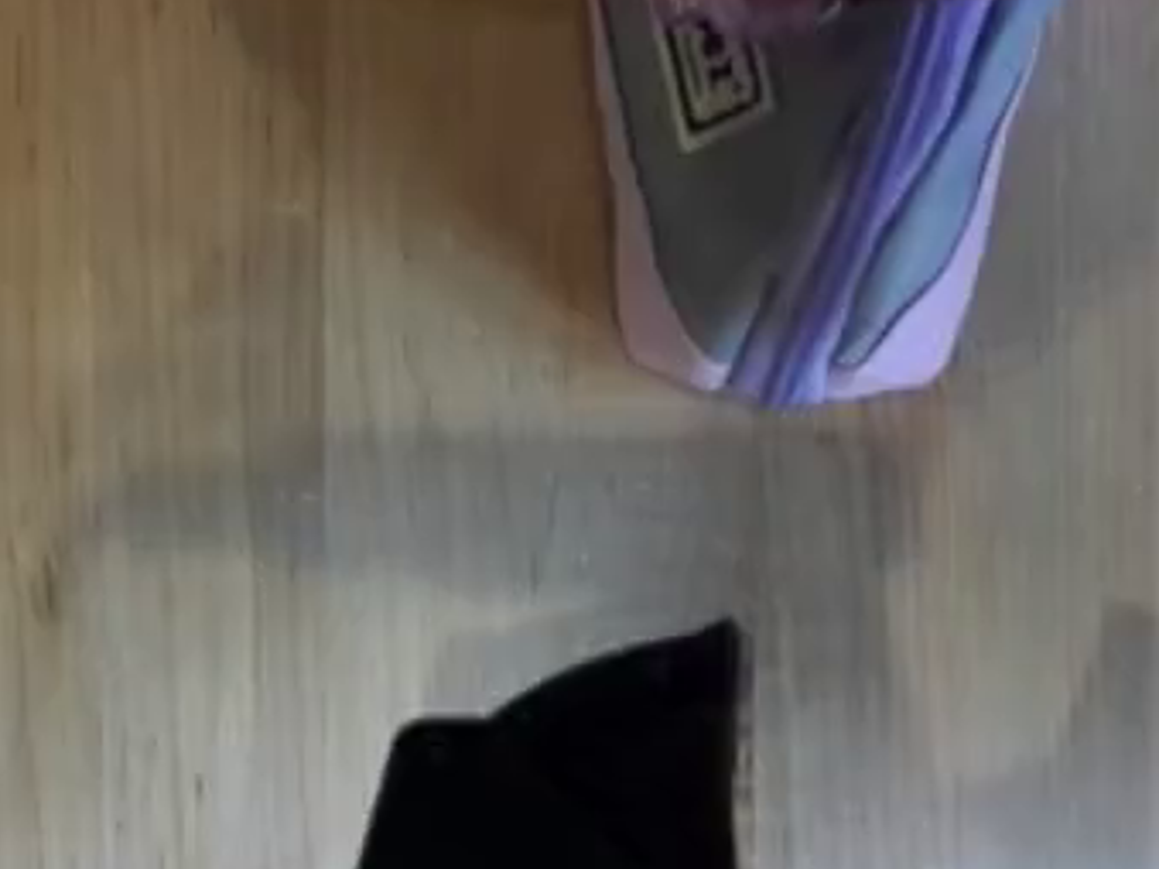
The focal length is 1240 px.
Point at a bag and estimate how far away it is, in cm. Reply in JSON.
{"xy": [808, 135], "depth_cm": 20.8}
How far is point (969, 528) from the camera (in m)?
0.284
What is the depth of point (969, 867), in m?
0.283
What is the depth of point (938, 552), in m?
0.283
